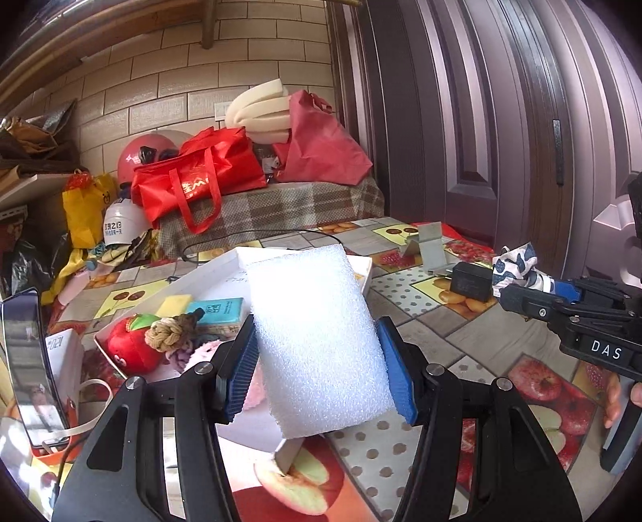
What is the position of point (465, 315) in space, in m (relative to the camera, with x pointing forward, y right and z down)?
(0.274, 0.185, 0.069)

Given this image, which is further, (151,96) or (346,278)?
(151,96)

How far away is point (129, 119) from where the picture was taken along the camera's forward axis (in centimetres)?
67.4

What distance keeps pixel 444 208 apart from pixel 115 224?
3.760 feet

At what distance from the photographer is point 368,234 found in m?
0.59

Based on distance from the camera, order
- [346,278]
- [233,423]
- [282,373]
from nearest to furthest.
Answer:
1. [282,373]
2. [346,278]
3. [233,423]

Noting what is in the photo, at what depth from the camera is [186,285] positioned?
326 mm

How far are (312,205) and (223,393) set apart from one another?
0.71 meters

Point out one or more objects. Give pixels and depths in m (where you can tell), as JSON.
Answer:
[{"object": "red apple plush", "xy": [132, 344], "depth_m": 0.178}, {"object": "phone", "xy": [31, 369]}, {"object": "white box", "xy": [209, 276], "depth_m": 0.369}, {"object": "rope knot", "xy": [168, 333]}, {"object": "white foam block", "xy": [316, 333], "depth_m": 0.103}]

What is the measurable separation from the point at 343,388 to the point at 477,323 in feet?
0.80

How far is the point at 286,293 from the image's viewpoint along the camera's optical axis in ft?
0.37

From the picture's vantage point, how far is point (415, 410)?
0.06m

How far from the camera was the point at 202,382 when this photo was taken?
0.216 feet

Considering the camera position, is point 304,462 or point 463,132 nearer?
point 304,462

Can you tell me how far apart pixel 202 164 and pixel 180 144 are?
0.24 metres

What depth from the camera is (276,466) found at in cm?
10.3

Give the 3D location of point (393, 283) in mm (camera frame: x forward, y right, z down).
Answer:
(371, 112, 35)

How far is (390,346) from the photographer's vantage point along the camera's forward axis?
3.65 inches
